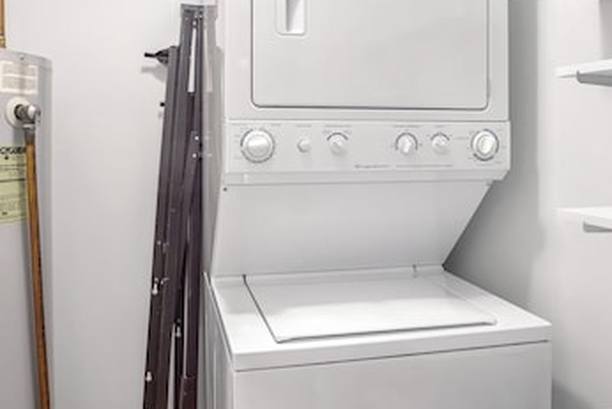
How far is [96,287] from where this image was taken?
2198 mm

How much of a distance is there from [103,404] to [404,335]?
5.03 feet

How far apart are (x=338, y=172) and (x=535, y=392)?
2.57 feet

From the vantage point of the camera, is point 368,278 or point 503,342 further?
point 368,278

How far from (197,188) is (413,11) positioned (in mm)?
962

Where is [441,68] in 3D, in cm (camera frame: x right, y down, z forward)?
(39, -40, 153)

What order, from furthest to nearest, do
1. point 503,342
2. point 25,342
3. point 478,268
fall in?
1. point 478,268
2. point 25,342
3. point 503,342

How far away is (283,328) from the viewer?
136 cm

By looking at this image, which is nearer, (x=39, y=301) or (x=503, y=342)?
(x=503, y=342)

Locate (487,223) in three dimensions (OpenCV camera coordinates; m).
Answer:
(0.65, 0.07, 1.94)

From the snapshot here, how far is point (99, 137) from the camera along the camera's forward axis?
2152 millimetres

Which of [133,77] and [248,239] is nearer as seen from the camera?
[248,239]

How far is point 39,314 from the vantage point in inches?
65.6

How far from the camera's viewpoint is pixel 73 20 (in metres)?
2.08

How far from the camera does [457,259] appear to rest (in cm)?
213

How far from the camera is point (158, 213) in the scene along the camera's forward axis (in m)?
2.02

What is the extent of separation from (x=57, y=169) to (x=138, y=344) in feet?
2.76

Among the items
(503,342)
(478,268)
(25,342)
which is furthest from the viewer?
(478,268)

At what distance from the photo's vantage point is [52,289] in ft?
6.42

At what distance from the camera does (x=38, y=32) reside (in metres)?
2.05

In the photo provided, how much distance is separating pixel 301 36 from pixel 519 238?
39.3 inches

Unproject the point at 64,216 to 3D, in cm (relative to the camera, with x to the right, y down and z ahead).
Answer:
(-103, 5, 214)

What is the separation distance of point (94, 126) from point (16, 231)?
2.15 ft
